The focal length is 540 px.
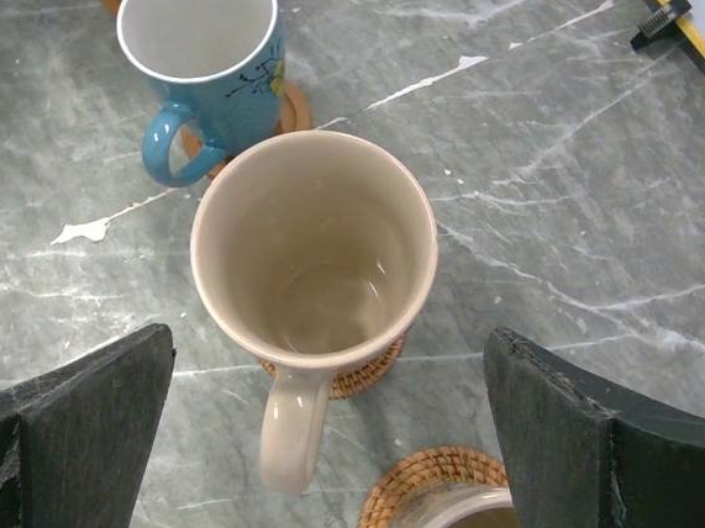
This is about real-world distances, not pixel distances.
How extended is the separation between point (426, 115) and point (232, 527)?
29.3 centimetres

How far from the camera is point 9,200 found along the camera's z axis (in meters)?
0.36

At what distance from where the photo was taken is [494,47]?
15.66 inches

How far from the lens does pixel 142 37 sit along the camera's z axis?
0.916 feet

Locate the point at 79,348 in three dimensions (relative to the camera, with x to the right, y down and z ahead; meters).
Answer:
(-0.171, 0.053, 0.332)

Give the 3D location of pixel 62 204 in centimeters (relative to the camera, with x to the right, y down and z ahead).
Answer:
(-19.7, -4.1, 36.0)

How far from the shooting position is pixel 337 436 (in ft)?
1.04

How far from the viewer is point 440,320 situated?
13.28 inches

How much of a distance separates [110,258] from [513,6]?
34.5 cm

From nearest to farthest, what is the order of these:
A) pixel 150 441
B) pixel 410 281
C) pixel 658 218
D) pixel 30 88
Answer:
pixel 150 441 → pixel 410 281 → pixel 658 218 → pixel 30 88

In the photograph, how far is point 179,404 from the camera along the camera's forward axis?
12.67 inches

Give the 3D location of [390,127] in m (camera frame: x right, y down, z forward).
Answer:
(0.027, -0.096, 0.378)

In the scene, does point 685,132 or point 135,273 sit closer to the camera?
point 135,273

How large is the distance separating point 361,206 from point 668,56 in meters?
0.30

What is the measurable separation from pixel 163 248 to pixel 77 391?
0.27 metres

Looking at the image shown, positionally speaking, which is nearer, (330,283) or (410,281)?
(410,281)

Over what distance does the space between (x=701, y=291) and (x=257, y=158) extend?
29.9 cm

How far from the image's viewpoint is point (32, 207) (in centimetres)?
36.0

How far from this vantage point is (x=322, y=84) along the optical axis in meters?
0.39

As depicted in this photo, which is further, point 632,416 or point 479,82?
point 479,82

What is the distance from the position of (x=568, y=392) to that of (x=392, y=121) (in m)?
0.31

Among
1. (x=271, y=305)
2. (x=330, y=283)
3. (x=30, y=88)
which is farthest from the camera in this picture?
(x=30, y=88)

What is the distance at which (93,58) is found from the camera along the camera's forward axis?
1.297 ft
